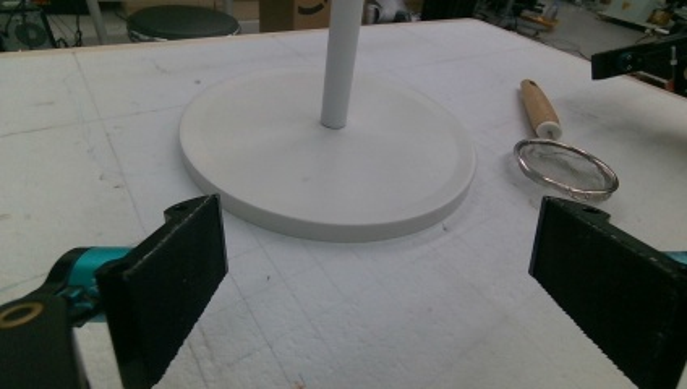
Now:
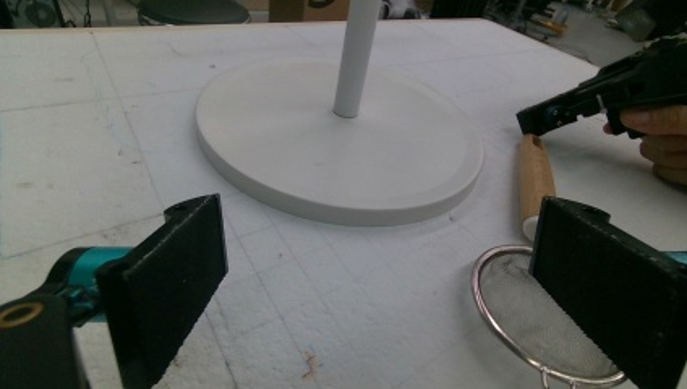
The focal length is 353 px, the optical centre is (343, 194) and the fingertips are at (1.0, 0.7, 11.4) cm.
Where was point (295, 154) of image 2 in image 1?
[282, 170]
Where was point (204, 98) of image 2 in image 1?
[188, 115]
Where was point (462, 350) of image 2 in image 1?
[460, 370]
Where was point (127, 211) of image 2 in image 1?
[108, 239]
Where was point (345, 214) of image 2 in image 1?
[335, 231]
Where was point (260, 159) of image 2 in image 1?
[245, 177]
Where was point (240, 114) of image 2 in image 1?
[225, 130]
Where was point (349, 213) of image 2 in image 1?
[338, 229]
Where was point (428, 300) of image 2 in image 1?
[423, 318]
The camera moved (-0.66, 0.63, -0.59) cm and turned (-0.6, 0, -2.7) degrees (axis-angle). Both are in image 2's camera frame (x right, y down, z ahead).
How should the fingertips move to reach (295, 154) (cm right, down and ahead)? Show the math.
In image 1: (282, 170)
Lens distortion: small
With the camera's turn undone = (282, 170) rotated by (0.6, 0, 2.7) degrees = (283, 163)
Disparity in x = 283 - 295 = -12 px
Pixels from centre = 283 - 343 = -60 px
Depth = (focal length * move right - pixels from centre * move ahead) / disparity = (353 * (-0.66) - (-60) * (-0.59)) / (-12) = (-232.98 - 35.4) / (-12) = -268.38 / (-12) = 22.4 cm
Right of the camera = (x - centre x) * depth / focal length = (295 - 343) * 22.4 / 353 = -3.0 cm
Down from the camera = (y - centre y) * depth / focal length = (154 - 194) * 22.4 / 353 = -2.5 cm
Offset = (right, down, depth) - fingertips = (-3.0, -2.5, 22.4) - (1.0, 0.7, 11.4) = (-4.0, -3.2, 11.0) cm
Is that point where the fingertips would close? no
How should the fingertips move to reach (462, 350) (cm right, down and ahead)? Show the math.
In image 1: (460, 370)
Lens distortion: small
With the camera's turn undone = (460, 370) rotated by (0.6, 0, 2.7) degrees = (451, 371)
Disparity in y = 371 - 350 = 21 px
Pixels from centre = 371 - 194 = 177 px
Depth = (focal length * move down - pixels from centre * move ahead) / disparity = (353 * 0.63 - 177 * (-0.59)) / 21 = (222.39 - (-104.43)) / 21 = 326.82 / 21 = 15.6 cm
Right of the camera = (x - centre x) * depth / focal length = (462 - 343) * 15.6 / 353 = 5.3 cm
Down from the camera = (y - centre y) * depth / focal length = (350 - 194) * 15.6 / 353 = 6.9 cm
Offset = (right, down, depth) - fingertips = (5.3, 6.9, 15.6) - (1.0, 0.7, 11.4) = (4.3, 6.2, 4.2) cm
Is that point where the fingertips would close? no
